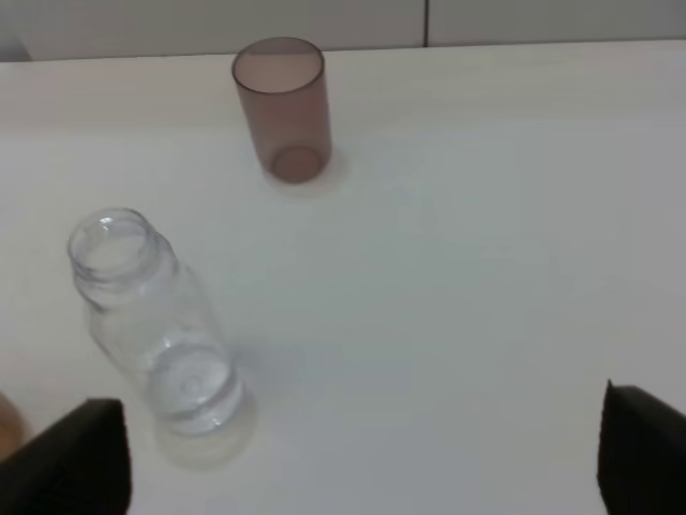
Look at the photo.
### 6 inches of clearance, enough for the pinkish cup at (281,107)?
Yes

### how long is the pinkish cup at (281,107) actually, not in the image
It's about 4.7 inches long.

### Q: distance between the amber cup at (5,424) and the pinkish cup at (281,107)?
~11.2 inches

### depth of the amber cup at (5,424)
Roughly 16.3 inches from the viewpoint.

